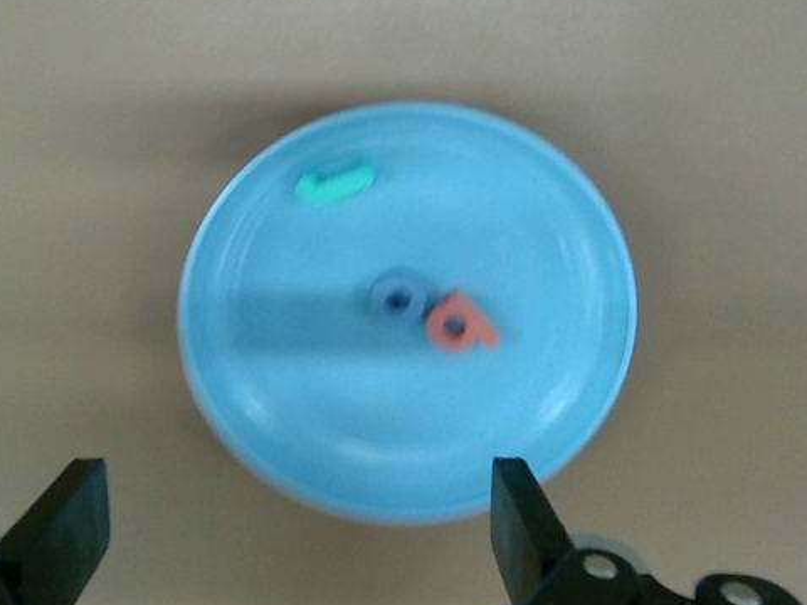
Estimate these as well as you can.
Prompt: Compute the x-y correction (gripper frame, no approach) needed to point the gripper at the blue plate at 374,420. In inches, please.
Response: To line the gripper up with the blue plate at 374,420 in its own frame, it should move 1.0 in to the right and 1.8 in down.

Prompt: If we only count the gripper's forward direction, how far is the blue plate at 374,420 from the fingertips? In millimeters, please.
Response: Depth-wise, along the approach, the blue plate at 374,420 lies in front of the fingers by 148 mm.

